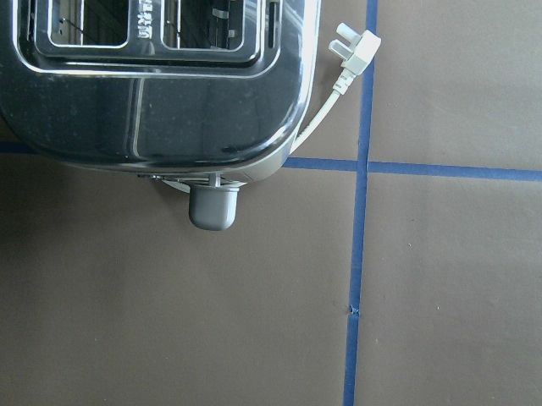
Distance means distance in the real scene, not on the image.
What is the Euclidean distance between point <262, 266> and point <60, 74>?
236 mm
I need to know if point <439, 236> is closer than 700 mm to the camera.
yes
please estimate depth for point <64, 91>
177 mm
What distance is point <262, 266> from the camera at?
364 mm
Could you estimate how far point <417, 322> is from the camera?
364 mm
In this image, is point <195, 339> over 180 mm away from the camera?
yes
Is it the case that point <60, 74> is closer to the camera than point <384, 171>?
yes
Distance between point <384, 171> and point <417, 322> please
143 mm
